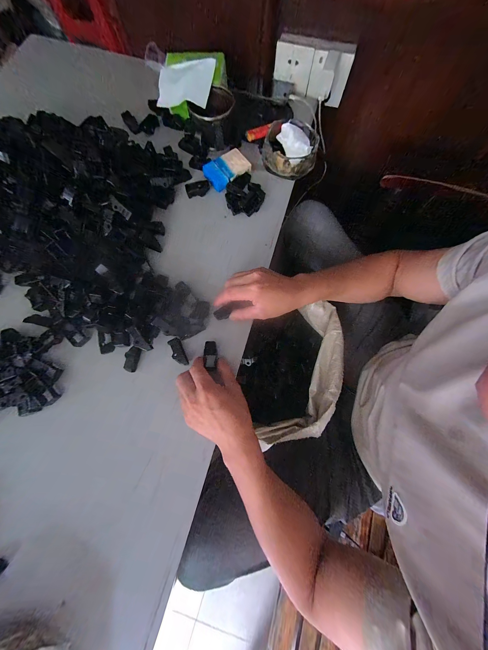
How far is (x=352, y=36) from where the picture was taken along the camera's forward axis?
1.381ft

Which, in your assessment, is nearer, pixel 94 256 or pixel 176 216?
pixel 94 256

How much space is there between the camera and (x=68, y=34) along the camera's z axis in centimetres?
123.9

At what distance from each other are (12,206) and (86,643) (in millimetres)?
624

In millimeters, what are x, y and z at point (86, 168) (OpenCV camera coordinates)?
(-274, -273, 365)

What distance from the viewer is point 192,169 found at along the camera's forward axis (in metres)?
0.468

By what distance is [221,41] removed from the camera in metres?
0.490

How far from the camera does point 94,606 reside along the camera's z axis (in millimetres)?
279

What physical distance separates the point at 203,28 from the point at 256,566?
41.89 inches

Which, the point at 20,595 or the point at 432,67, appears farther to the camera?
the point at 432,67

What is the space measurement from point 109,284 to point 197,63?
1.557ft

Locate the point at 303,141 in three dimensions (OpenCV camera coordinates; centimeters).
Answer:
(12.0, -37.2, 42.4)

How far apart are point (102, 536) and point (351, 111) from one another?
104.4 centimetres

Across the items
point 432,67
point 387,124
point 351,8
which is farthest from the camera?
point 387,124

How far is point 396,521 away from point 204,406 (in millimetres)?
256

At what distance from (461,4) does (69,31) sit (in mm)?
2032

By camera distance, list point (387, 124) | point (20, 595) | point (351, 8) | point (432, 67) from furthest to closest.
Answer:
point (387, 124)
point (432, 67)
point (351, 8)
point (20, 595)

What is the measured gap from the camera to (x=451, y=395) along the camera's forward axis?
23.8 cm

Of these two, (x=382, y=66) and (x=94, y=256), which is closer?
(x=94, y=256)

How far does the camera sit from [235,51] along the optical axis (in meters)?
0.497

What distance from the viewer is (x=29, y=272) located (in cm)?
37.6

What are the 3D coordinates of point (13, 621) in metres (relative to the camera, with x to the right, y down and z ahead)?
(-0.294, 0.379, 0.268)

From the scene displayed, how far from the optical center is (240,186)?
0.446 meters
